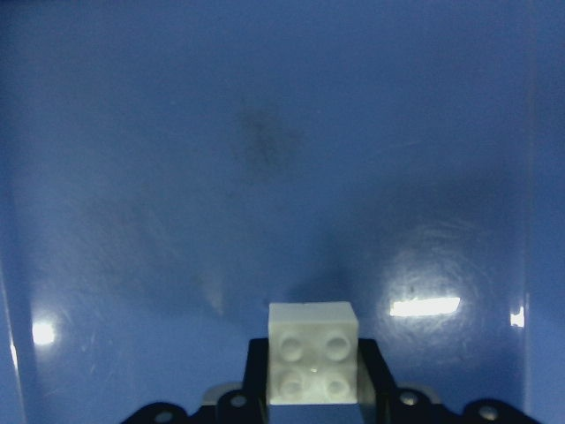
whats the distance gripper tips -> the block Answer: approx. 0.016 m
